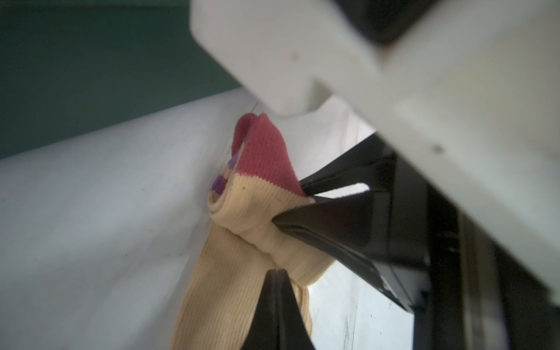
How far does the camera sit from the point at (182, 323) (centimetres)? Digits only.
10.5
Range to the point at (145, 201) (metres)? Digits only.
0.115
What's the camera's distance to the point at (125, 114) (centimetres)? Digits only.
11.3
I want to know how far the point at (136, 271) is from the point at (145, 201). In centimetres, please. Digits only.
3.5
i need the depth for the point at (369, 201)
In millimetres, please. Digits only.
69
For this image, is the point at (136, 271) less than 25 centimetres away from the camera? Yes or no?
Yes
